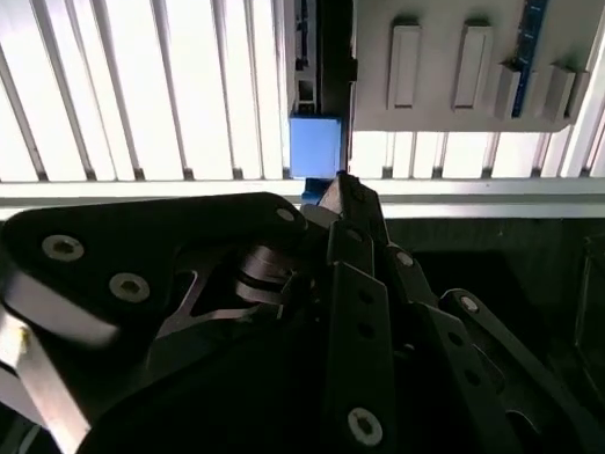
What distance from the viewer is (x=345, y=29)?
16.7 cm

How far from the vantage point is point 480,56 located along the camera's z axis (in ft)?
0.983

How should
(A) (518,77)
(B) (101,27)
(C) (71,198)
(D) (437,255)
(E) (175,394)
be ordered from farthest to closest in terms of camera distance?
(D) (437,255), (C) (71,198), (B) (101,27), (A) (518,77), (E) (175,394)

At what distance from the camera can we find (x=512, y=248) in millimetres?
1365

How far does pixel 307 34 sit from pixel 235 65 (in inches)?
6.67

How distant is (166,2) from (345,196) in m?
0.234

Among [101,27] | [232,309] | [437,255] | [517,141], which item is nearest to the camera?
[232,309]

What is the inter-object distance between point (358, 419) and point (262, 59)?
0.297 metres

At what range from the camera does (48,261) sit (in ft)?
0.239

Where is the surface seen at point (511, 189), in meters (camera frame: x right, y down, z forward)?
(0.171, -0.031, 0.368)

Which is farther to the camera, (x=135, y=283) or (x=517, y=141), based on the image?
(x=517, y=141)

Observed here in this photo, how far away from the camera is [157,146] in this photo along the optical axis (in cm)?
36.1

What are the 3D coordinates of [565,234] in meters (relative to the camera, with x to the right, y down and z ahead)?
(0.782, 0.023, 1.331)

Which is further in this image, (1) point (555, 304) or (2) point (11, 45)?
(1) point (555, 304)

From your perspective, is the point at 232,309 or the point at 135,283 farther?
the point at 232,309

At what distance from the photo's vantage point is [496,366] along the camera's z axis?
0.104 meters

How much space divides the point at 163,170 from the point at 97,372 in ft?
1.037

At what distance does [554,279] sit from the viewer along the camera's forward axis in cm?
141.3

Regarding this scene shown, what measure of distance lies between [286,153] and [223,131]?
51 mm

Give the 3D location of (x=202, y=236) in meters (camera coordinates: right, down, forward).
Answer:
(-0.020, 0.002, 0.095)

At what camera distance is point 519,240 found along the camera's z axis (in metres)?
1.350

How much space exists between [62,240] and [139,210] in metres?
0.018

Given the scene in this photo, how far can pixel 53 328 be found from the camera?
0.073 meters
